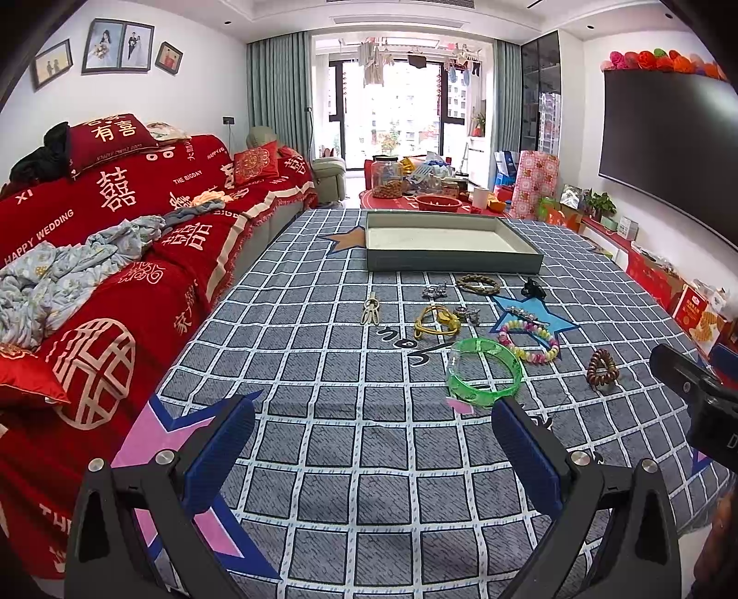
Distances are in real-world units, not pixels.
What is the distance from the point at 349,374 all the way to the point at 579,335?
0.276 m

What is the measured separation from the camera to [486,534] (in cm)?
12.7

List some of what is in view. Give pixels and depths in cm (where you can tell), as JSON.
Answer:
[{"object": "brown spiral hair tie", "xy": [602, 369]}, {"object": "pastel bead bracelet", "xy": [529, 341]}, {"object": "braided bracelet", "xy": [478, 284]}, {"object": "red sofa", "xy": [142, 296], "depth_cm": 61.7}, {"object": "grey tray", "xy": [449, 265], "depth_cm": 40.3}, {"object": "green bangle", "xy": [485, 371]}]

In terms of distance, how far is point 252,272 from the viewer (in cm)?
41.5

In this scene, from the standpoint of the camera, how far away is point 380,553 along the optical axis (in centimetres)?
12.4

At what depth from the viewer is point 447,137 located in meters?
4.034

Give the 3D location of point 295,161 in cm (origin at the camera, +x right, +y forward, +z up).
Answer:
(-62.6, 203.1, 125.7)

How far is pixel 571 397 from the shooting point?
20.8 centimetres

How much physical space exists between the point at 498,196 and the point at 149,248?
2.933 m

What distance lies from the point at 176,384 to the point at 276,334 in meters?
0.123

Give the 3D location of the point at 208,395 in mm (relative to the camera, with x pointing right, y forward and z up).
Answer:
(-147, 219, -72)

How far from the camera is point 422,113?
3.775m

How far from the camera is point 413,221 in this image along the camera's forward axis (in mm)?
563

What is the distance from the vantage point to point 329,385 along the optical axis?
23.8 centimetres

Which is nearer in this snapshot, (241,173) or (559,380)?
(559,380)

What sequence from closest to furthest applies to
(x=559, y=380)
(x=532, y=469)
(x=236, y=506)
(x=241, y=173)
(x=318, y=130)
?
(x=532, y=469)
(x=236, y=506)
(x=559, y=380)
(x=241, y=173)
(x=318, y=130)

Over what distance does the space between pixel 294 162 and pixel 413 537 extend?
7.993ft

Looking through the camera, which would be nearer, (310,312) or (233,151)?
(310,312)
